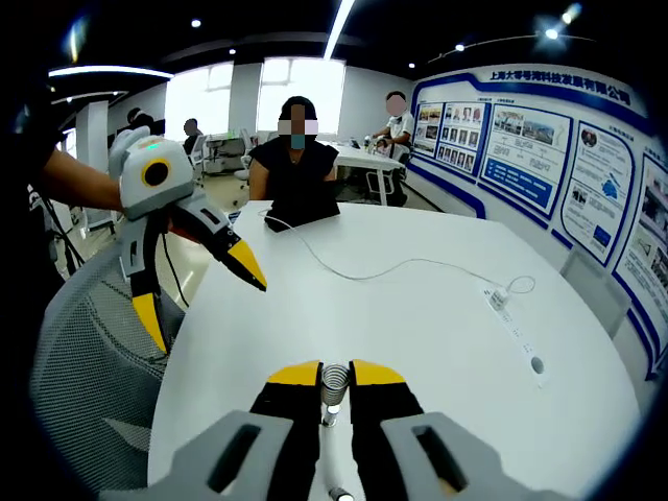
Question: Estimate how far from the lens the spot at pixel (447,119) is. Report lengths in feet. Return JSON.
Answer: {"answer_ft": 8.8}

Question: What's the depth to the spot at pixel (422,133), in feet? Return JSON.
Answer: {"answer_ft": 11.5}

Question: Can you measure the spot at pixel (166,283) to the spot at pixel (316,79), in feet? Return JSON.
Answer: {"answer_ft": 14.1}

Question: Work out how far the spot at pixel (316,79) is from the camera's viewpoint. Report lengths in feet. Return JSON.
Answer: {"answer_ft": 10.7}

